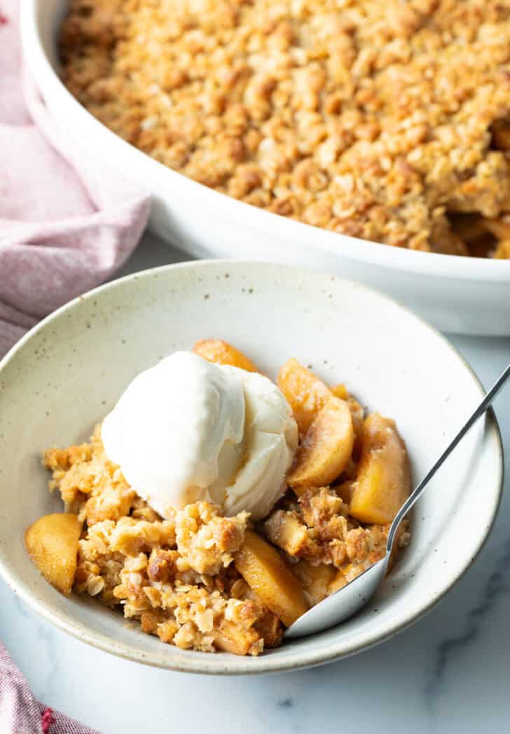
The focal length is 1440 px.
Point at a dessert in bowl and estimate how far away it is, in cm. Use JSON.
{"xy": [216, 497], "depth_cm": 48.8}
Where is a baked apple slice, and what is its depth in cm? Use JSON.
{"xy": [380, 474], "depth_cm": 49.2}
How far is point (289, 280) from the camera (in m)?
0.545
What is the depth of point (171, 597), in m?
0.461
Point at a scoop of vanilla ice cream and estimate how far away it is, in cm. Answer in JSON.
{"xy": [203, 436], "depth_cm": 47.6}
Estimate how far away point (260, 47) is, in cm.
65.2
